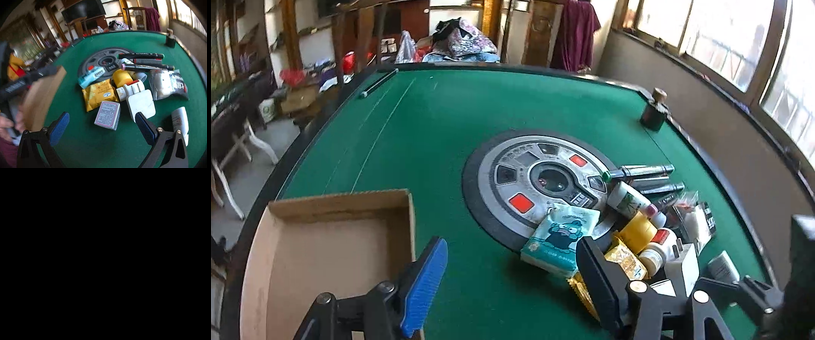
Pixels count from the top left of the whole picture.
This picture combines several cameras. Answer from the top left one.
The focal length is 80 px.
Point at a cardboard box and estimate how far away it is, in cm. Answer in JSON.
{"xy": [42, 93], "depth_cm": 28.2}
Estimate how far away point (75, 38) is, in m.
2.25
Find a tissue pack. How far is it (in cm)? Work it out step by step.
Position in the image: (90, 76)
Edge pixels: (79, 85), (103, 67)
Size in pixels = sqrt((103 - 79)^2 + (85 - 67)^2) = 30 px
Actual size: about 8.0 cm
Distance = focal length * actual size / size in pixels = 80 * 8.0 / 30 = 21.3 cm
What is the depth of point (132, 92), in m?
0.14
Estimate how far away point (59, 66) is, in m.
0.29
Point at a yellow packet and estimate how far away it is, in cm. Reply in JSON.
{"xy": [98, 94], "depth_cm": 16.7}
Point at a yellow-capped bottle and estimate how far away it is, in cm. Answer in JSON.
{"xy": [122, 77], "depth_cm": 16.3}
